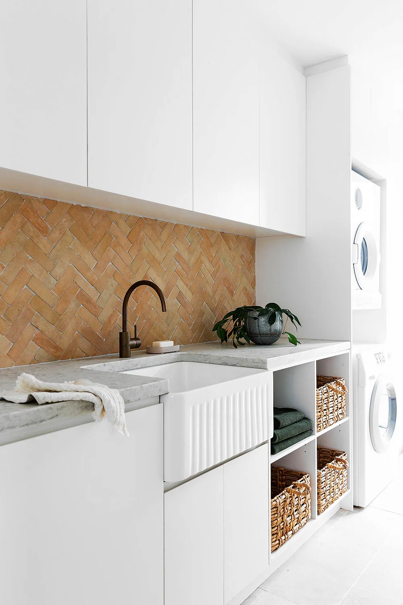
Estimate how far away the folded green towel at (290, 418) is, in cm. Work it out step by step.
Edges: (273, 417), (304, 417)
True span ≈ 13.6 cm
Span in pixels = 304 - 273 = 31 px
Focal length ≈ 460 px
Distance from the camera = focal length · true span / span in pixels = 460 · 13.6 / 31 = 201.8 cm
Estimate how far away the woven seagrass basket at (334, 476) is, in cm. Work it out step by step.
Edges: (320, 446), (320, 514)
True span ≈ 35.5 cm
Span in pixels = 514 - 446 = 68 px
Distance from the camera = focal length · true span / span in pixels = 460 · 35.5 / 68 = 240.1 cm
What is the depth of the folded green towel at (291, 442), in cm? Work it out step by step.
Edges: (270, 450), (312, 429)
True span ≈ 19.9 cm
Span in pixels = √((312 - 270)² + (450 - 429)²) = 47 px
Distance from the camera = focal length · true span / span in pixels = 460 · 19.9 / 47 = 194.8 cm
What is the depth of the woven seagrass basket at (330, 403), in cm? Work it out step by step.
Edges: (320, 375), (320, 431)
True span ≈ 29.4 cm
Span in pixels = 431 - 375 = 56 px
Distance from the camera = focal length · true span / span in pixels = 460 · 29.4 / 56 = 241.5 cm
